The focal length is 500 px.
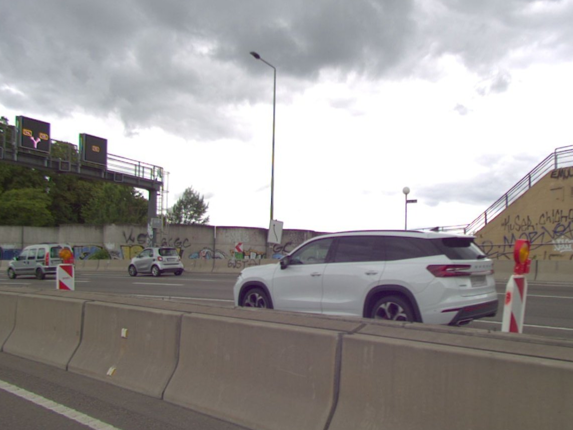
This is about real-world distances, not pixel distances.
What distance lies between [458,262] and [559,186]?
16.7 meters

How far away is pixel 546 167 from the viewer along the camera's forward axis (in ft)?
69.2

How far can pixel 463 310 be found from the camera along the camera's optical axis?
5.94m

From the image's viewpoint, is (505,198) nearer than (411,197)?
Yes

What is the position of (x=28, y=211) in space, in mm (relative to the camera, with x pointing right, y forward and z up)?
(-23393, 47366, 258)

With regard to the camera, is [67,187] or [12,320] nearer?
[12,320]

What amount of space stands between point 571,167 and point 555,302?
55.3 ft

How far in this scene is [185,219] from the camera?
80.5 m

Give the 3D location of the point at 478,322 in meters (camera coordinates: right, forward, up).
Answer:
(2.42, 6.04, -1.31)

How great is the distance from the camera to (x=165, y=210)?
34.4 m

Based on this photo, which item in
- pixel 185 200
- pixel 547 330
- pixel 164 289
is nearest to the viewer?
pixel 547 330

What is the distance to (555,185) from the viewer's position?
20186mm

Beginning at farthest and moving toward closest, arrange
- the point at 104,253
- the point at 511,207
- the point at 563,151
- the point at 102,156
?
the point at 104,253, the point at 102,156, the point at 511,207, the point at 563,151

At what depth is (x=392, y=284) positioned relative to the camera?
6754 millimetres

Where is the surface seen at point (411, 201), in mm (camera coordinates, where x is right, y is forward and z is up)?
(7559, 29624, 766)

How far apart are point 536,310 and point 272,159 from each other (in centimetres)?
2297

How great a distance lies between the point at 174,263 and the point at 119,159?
350 inches

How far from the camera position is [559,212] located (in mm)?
19936

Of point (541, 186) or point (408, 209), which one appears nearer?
point (541, 186)

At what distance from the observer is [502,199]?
22.9 meters

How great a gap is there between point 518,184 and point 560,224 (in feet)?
9.52

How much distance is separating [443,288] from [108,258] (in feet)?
129

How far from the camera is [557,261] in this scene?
575 centimetres
